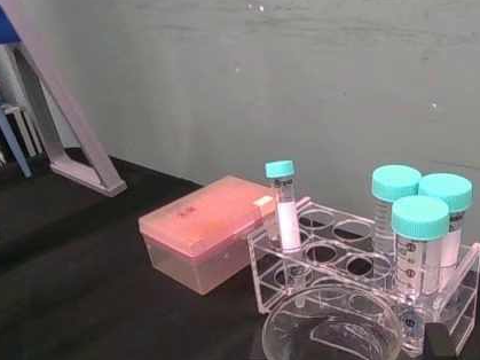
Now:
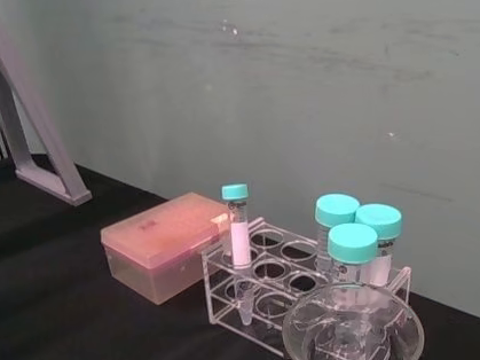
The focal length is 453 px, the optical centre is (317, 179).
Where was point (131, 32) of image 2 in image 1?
[155, 18]
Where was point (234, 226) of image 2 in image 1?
[281, 206]
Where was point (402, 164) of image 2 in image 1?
[448, 136]
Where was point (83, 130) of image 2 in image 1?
[114, 122]
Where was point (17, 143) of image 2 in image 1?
[50, 137]
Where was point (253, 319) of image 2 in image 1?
[307, 305]
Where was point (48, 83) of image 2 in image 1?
[77, 77]
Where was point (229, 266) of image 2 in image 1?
[278, 250]
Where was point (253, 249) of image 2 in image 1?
[302, 231]
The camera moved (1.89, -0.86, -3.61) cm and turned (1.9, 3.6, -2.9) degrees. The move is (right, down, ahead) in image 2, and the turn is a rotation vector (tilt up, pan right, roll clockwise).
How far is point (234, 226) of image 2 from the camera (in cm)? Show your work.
Match in image 1: (281, 206)
Lens distortion: small
With the camera's turn undone = (281, 206) rotated by (-1.9, -3.6, 2.9) degrees = (250, 219)
Parallax in x = 250 − 234 = 16 px
Pixels from centre = 250 − 317 = -67 px
Depth = (focal length × move right − pixels from centre × move ahead) ÷ parallax = (453 × 1.89 − (-67) × (-3.61)) ÷ 16 = (856.17 − 241.87) ÷ 16 = 614.3 ÷ 16 = 38.4 cm
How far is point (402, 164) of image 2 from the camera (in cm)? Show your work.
Match in image 1: (448, 136)
Lens distortion: small
With the camera's turn undone = (448, 136) rotated by (-1.9, -3.6, 2.9) degrees = (419, 158)
Parallax in x = 419 − 402 = 17 px
Pixels from centre = 419 − 317 = 102 px
Depth = (focal length × move right − pixels from centre × move ahead) ÷ parallax = (453 × 1.89 − 102 × (-3.61)) ÷ 17 = (856.17 − (-368.22)) ÷ 17 = 1224.39 ÷ 17 = 72.0 cm
